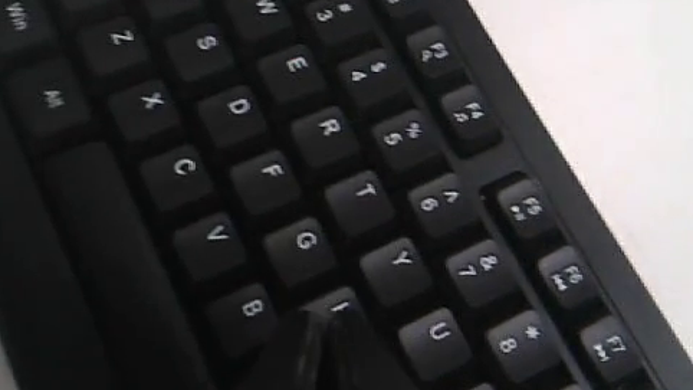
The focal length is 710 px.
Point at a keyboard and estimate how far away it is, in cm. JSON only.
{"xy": [225, 108], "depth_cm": 18.0}
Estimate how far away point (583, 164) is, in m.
0.216
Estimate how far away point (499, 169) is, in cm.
18.7
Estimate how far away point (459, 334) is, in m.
0.168
